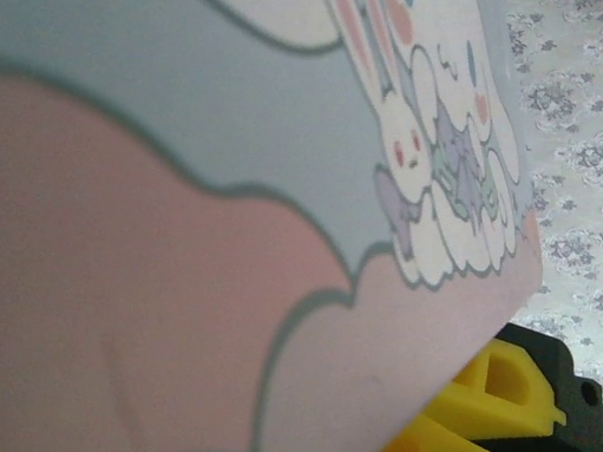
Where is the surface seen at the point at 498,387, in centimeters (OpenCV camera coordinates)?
(4.9, 4.1, 11.6)

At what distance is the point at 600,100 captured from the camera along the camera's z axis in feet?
1.709

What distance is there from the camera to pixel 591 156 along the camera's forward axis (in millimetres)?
540

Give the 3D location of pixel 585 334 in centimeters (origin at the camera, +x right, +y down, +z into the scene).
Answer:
(36.6, 14.0, 60.0)

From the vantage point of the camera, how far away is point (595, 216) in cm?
55.6

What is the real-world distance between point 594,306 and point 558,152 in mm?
201

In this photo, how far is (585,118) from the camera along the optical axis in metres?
0.531

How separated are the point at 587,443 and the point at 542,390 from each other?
20 millimetres

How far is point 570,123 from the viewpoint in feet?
1.767

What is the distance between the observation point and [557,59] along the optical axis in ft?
1.725

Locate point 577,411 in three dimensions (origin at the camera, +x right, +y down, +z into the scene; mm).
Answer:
(72, 48, 121)

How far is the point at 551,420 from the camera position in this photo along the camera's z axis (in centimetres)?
11.1

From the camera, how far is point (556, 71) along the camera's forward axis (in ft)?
1.738

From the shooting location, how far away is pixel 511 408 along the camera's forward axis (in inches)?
4.28

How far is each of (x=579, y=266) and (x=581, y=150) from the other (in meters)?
0.143
